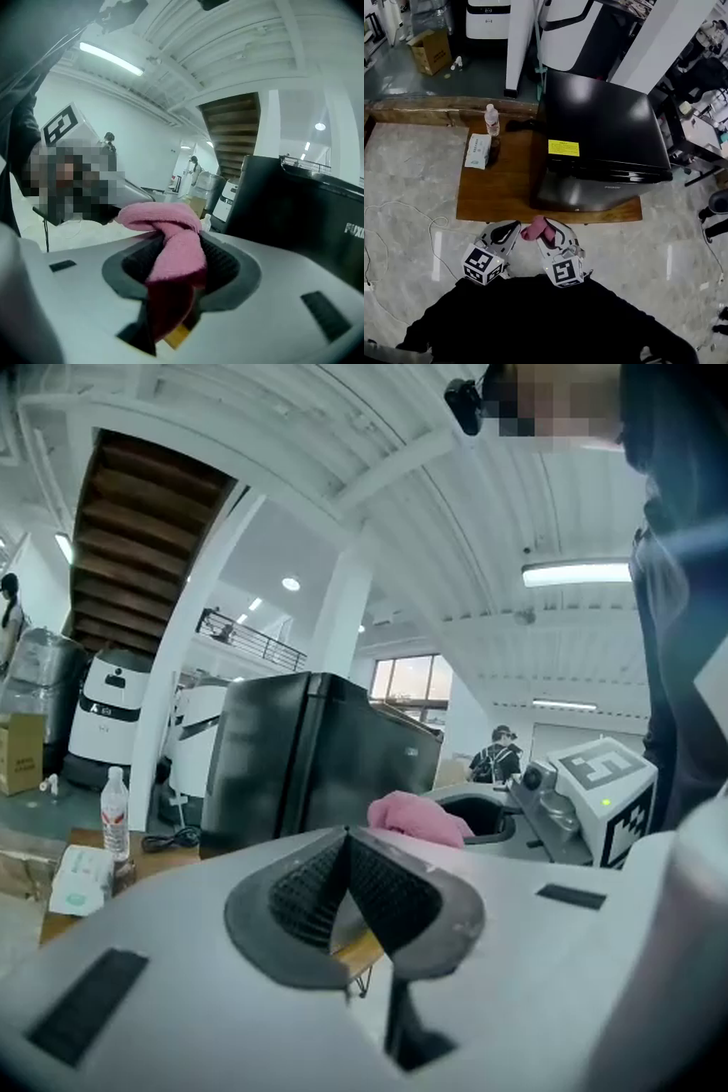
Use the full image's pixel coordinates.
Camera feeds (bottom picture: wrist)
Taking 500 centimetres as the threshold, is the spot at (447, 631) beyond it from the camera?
no
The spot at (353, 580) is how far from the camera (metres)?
1.392 metres or so.
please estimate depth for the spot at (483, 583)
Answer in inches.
71.4 inches.
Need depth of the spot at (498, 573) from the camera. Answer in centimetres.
I'd say 162.4 centimetres.
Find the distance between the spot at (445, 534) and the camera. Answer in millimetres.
1397 millimetres or so.
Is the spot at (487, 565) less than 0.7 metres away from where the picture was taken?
no
